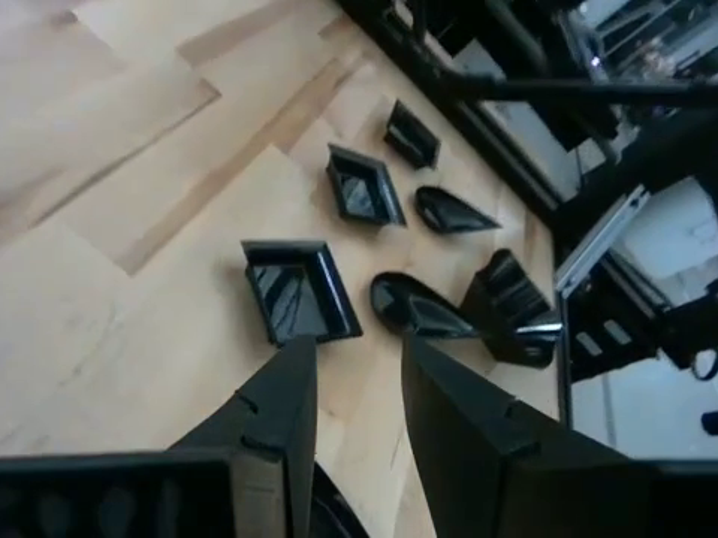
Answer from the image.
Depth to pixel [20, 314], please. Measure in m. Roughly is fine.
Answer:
It's about 0.18 metres away.
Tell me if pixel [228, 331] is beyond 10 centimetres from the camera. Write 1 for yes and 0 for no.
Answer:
1
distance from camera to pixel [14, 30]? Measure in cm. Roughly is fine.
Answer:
Depth: 24 centimetres.
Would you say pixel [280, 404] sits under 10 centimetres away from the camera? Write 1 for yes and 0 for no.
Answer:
1
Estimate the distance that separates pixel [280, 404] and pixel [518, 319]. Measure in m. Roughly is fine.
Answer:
Best guess: 0.33 metres.
